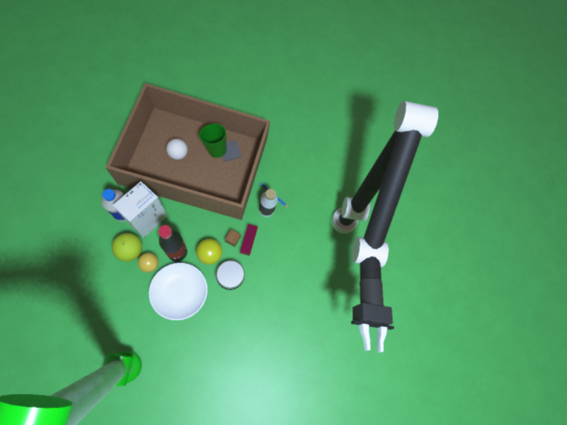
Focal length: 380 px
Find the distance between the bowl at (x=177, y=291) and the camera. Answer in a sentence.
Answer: The bowl at (x=177, y=291) appears at a camera distance of 110.1 centimeters.
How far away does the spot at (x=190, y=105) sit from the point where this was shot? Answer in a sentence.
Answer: The camera sees the spot at (x=190, y=105) at a depth of 120.6 centimeters.
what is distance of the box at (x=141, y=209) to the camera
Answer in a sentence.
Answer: The box at (x=141, y=209) has a depth from the camera of 99.4 centimeters.
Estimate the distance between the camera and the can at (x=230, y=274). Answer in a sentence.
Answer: From where the picture was taken, the can at (x=230, y=274) is about 110.5 centimeters away.
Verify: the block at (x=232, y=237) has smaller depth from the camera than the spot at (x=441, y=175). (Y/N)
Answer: Y
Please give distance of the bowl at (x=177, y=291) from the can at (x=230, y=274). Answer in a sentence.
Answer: Measured in 3D, the distance from the bowl at (x=177, y=291) to the can at (x=230, y=274) is 15.9 centimeters.
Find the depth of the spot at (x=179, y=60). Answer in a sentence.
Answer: The camera is separated from the spot at (x=179, y=60) by 135.4 centimeters.
